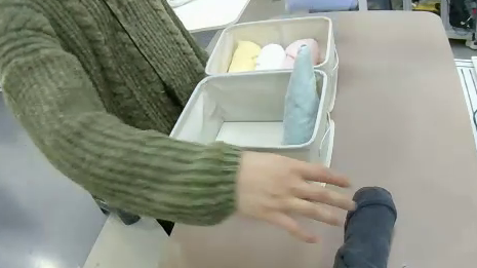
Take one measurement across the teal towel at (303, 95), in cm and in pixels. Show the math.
Physical size ≈ 5.8 cm
Edges: (286, 94), (317, 96)
Size in the image = √((317 - 286)² + (96 - 94)²) = 31 px
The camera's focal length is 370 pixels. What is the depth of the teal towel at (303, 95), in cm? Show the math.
Distance = focal length · physical size / size in the image = 370 · 5.8 / 31 = 69.2 cm
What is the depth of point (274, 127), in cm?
83.6
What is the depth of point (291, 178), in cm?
43.9
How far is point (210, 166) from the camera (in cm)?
42.4
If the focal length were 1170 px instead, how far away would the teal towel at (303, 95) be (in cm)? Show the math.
Distance = focal length · physical size / size in the image = 1170 · 5.8 / 31 = 218.9 cm
